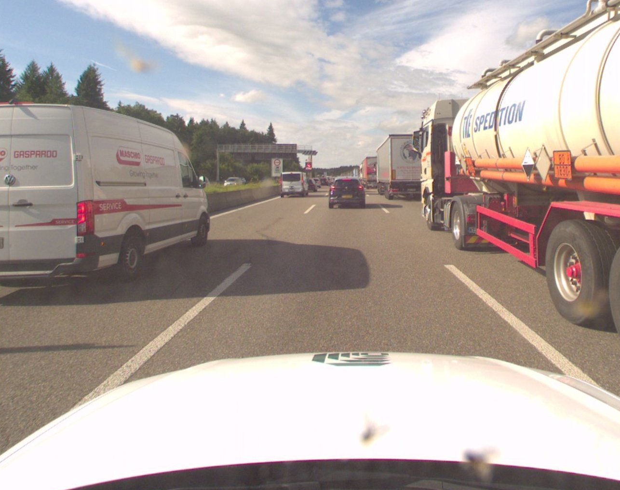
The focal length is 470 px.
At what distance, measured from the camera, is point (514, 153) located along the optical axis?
677cm

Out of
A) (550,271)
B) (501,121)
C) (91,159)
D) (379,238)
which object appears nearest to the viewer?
(550,271)

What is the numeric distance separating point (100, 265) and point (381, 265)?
429 centimetres

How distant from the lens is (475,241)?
9.02 meters

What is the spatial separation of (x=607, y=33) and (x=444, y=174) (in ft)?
25.7

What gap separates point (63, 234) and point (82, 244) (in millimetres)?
245

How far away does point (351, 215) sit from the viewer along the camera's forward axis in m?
18.2

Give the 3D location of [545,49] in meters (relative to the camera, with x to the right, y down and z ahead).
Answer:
(3.59, -2.93, 6.54)

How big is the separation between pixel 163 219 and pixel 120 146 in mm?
1767

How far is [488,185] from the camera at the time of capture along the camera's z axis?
9598mm

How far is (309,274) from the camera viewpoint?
7.54 metres

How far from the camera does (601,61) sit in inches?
160

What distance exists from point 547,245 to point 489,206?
3.02 meters

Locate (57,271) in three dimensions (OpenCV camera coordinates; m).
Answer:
(-2.92, 0.27, 5.79)

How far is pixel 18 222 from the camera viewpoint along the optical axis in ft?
18.9

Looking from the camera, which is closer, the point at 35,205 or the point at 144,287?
the point at 35,205

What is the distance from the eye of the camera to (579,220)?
459 cm

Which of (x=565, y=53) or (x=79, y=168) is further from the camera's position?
(x=79, y=168)

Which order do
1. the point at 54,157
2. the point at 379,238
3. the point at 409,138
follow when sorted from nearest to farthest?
the point at 54,157
the point at 379,238
the point at 409,138

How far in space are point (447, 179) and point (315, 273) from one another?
4.52 meters

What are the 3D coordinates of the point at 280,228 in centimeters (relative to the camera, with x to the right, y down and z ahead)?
(-85, -56, 1444)

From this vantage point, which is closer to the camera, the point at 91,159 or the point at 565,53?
the point at 565,53

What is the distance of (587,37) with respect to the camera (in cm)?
472
